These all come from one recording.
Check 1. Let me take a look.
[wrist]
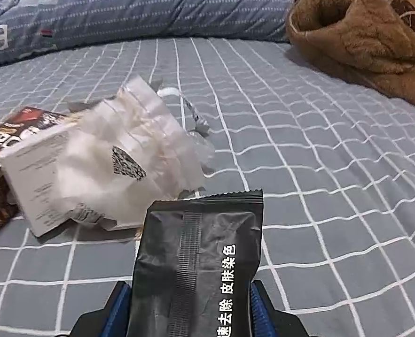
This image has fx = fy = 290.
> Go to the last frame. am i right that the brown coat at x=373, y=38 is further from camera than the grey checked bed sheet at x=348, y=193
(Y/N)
Y
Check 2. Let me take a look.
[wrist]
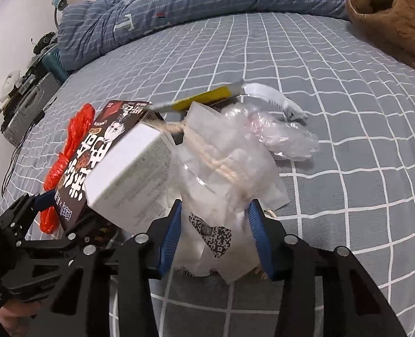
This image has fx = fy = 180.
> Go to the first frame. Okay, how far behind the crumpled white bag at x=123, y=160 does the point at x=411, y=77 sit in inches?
11.9 inches
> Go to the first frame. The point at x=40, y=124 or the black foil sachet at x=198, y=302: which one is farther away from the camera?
the point at x=40, y=124
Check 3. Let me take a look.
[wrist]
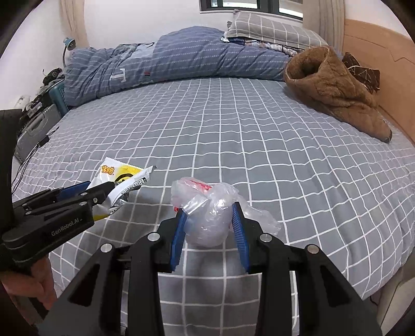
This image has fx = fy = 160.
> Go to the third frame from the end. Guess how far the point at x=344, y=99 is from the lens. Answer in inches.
17.4 inches
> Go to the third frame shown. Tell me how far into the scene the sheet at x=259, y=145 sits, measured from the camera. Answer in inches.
12.9 inches
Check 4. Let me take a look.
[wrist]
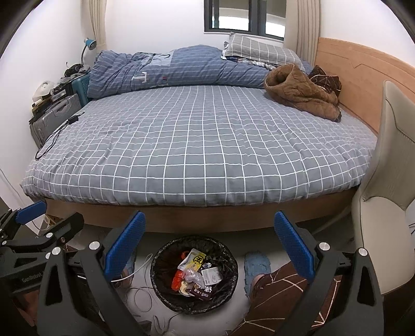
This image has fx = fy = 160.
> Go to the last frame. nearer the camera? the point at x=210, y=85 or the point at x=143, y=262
the point at x=143, y=262
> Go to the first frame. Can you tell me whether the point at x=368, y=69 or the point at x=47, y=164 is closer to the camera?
the point at x=47, y=164
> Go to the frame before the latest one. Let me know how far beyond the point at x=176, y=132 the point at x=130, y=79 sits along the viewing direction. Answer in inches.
13.0 inches
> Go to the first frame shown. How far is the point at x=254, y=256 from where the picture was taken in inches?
4.6 inches
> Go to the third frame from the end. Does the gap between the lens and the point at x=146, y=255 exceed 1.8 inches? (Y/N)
Y
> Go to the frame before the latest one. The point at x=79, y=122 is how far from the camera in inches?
21.7 inches
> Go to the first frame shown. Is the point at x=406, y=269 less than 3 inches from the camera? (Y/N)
N
